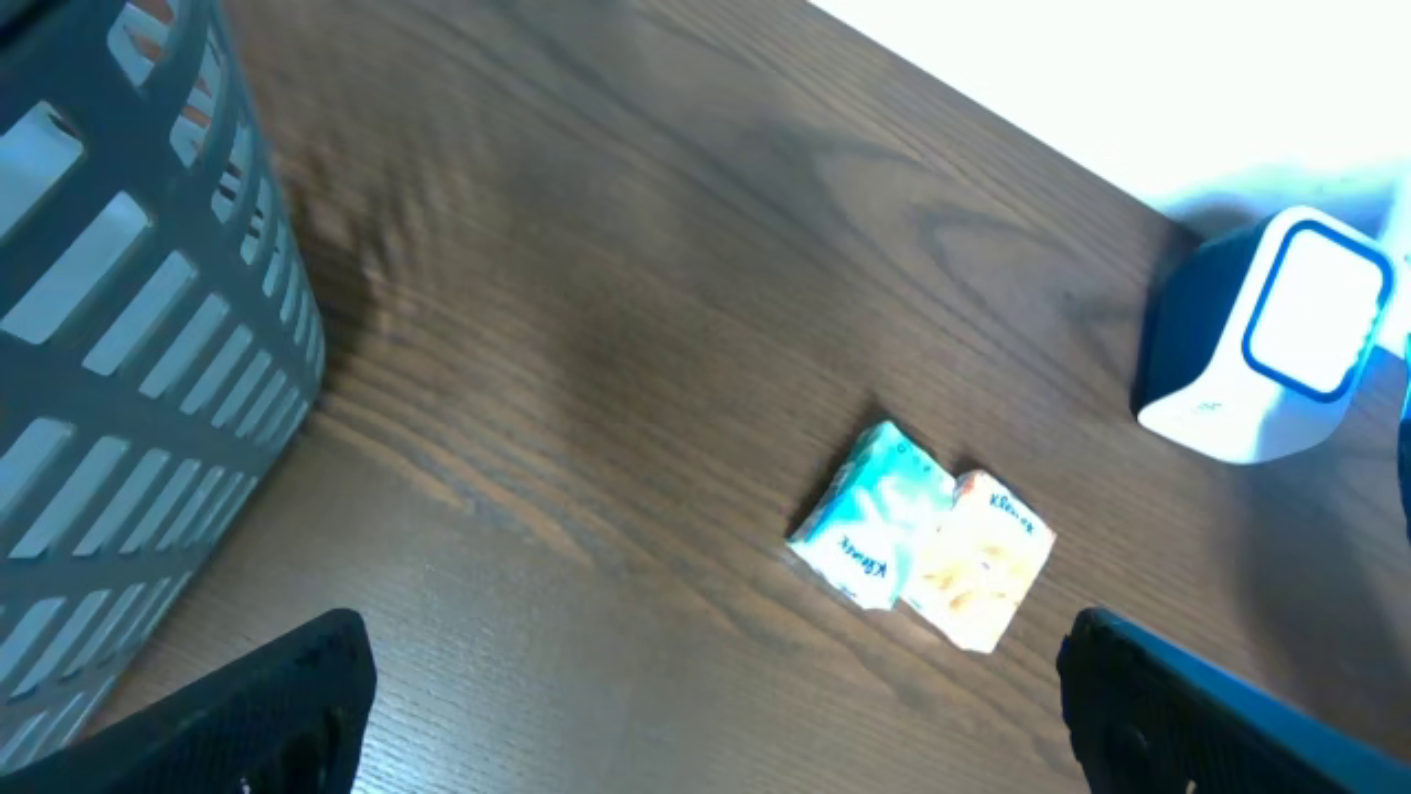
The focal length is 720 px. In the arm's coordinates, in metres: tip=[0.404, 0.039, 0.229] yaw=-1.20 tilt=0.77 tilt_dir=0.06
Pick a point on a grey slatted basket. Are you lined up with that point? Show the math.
Grey slatted basket: at (159, 312)
Spot straight below the gripper: (552, 610)
Error right in the image ≈ -0.116 m
Error up in the image ≈ 0.076 m
Image right, in the arm's axes = (cos(yaw), sin(yaw)) = (cos(-1.20), sin(-1.20)) = (0.362, -0.932)
Image up, in the arm's axes = (-sin(yaw), cos(yaw)) = (0.932, 0.362)
Move = error right · image right + error up · image up = -0.116 · (0.362, -0.932) + 0.076 · (0.932, 0.362) = (0.029, 0.136) m
New position = tip + move = (0.404, 0.039) + (0.029, 0.136) = (0.433, 0.175) m
Distance to move = √(0.029² + 0.136²) = 0.139 m
Lined up (within 0.02 m)? 0.139 ≥ 0.02, so no
